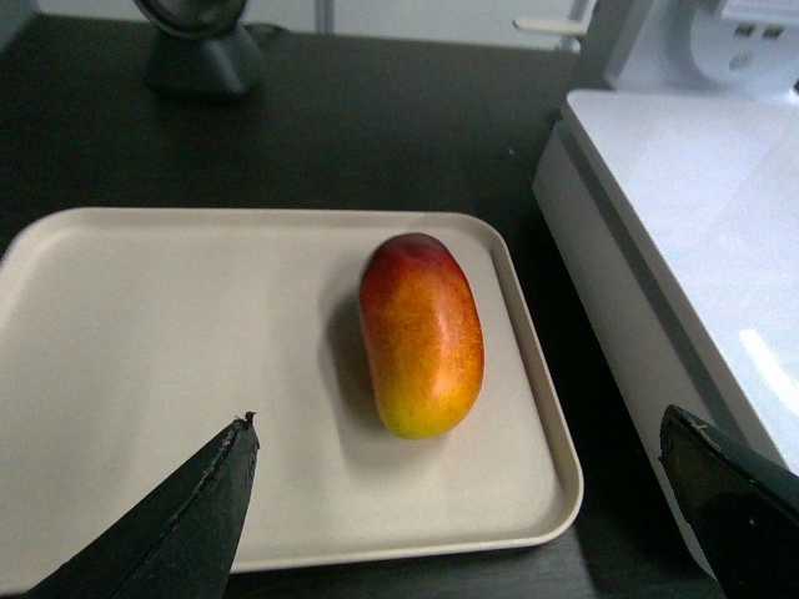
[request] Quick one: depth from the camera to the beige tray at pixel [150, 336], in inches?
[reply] 10.9 inches
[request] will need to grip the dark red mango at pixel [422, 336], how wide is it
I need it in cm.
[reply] 5.6 centimeters
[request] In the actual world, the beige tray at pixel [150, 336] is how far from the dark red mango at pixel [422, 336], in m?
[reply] 0.157 meters
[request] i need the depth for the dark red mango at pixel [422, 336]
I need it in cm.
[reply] 22.5 centimeters
